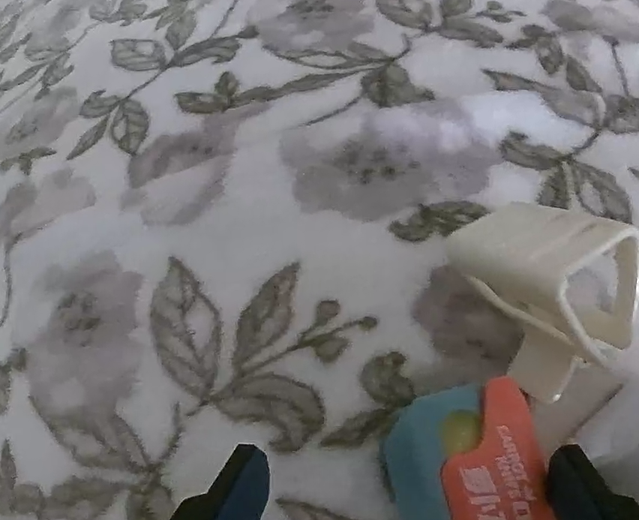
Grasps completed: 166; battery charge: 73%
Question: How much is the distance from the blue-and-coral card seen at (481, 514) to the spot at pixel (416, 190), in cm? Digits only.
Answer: 11.0

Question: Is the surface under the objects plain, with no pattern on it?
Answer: No, it has a pattern of flowers and leaves.

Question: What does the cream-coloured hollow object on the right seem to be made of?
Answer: Plastic, by the look of it

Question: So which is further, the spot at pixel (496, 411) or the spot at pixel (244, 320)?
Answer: spot at pixel (244, 320)

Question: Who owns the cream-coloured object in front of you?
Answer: The photo can't tell me that

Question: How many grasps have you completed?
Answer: 166 grasps

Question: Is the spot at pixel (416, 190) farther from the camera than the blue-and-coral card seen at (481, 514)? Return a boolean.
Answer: true

